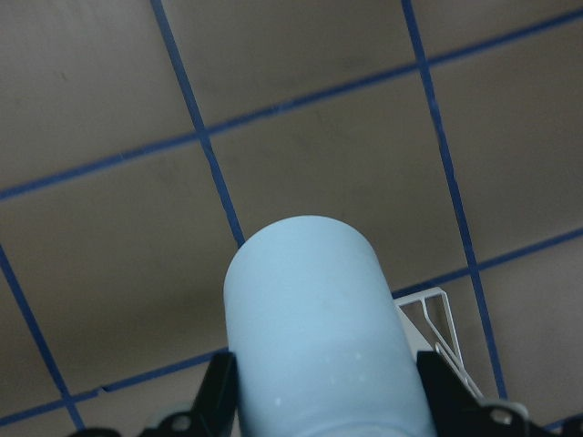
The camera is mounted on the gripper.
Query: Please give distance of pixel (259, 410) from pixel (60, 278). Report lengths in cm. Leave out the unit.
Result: 40.1
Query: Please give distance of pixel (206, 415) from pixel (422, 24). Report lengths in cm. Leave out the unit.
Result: 43.5
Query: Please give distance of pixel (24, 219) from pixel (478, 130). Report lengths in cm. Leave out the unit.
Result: 48.5
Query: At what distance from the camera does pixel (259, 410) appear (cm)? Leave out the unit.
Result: 12.4
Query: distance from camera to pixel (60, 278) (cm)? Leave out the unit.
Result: 44.7
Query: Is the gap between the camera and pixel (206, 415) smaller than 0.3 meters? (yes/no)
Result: Yes.
